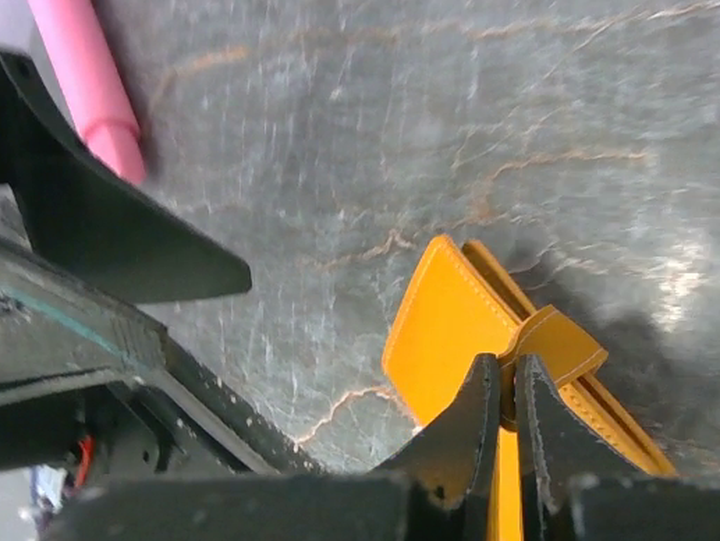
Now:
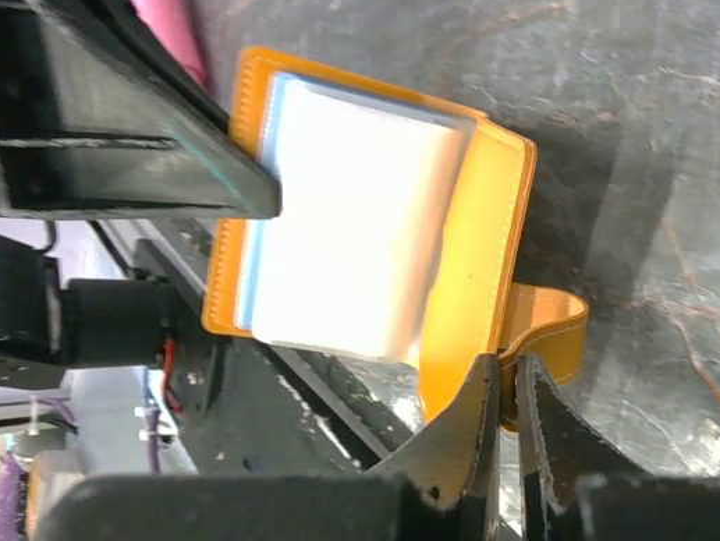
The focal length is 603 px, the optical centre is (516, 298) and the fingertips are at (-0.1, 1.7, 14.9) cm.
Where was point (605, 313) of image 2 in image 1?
[693, 467]
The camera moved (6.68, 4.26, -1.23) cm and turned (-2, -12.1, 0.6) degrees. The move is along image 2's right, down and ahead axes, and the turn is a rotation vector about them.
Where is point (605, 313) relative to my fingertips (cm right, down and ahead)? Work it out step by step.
Match in image 1: (693, 467)
Lens distortion: small
Corrected for the turn = (693, 467) rotated by (2, 12.1, -0.6) degrees = (842, 456)
Shift in x = 842 - 605 = 237 px
Pixels from centre = 842 - 516 = 326 px
Depth = (focal length * move right - pixels from centre * move ahead) / shift = (603 * 6.68 - 326 * (-1.23)) / 237 = (4028.04 - (-400.98)) / 237 = 4429.02 / 237 = 18.7 cm
Right of the camera = (x - centre x) * depth / focal length = (605 - 516) * 18.7 / 603 = 2.8 cm
Down from the camera = (y - centre y) * depth / focal length = (313 - 298) * 18.7 / 603 = 0.5 cm
From the fingertips = (right, down, depth) - fingertips = (2.8, 0.5, 18.7) - (-0.1, 1.7, 14.9) = (2.9, -1.2, 3.8) cm
Between the fingers? no
